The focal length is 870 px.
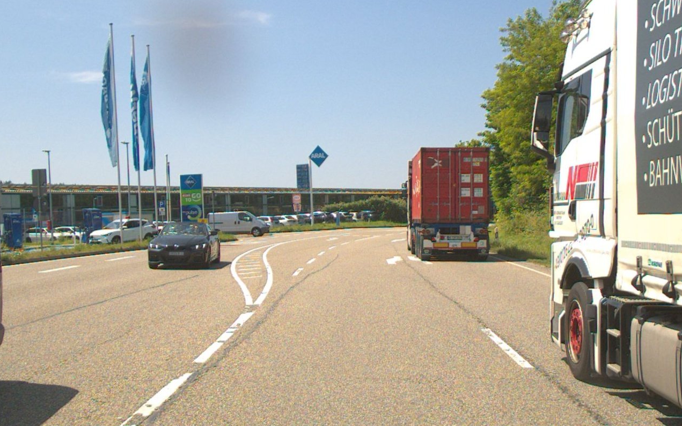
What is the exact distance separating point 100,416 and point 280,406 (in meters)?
1.44

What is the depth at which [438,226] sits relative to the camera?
3596 cm

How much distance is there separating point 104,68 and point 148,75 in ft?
17.3

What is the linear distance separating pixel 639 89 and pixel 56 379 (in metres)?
5.74

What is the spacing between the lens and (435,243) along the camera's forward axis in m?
30.2

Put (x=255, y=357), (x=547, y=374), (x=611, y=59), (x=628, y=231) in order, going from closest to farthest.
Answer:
(x=628, y=231) → (x=611, y=59) → (x=547, y=374) → (x=255, y=357)

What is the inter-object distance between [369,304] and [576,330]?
7587mm

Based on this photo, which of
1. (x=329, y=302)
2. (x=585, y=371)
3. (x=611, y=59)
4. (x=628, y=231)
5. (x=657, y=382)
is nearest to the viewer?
(x=657, y=382)

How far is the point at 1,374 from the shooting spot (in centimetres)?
794

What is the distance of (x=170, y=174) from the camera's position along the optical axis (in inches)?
1917

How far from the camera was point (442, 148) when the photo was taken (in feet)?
99.0

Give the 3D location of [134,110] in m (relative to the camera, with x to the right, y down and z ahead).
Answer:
(-10.25, -4.87, 43.31)

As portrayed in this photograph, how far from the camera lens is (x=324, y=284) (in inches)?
806

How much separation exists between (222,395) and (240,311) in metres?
6.86

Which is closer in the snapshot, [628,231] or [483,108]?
[628,231]

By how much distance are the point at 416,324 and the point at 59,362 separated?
17.7 feet

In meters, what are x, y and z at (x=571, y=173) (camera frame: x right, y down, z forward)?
(2.39, -0.39, 8.97)

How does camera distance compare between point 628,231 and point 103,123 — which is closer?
point 628,231

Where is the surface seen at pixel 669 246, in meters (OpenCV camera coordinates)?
(2.25, 0.22, 5.89)

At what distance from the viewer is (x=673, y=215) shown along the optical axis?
226 inches

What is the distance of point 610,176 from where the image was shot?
7540mm

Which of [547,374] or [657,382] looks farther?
[547,374]

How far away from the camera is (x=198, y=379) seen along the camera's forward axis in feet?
27.2
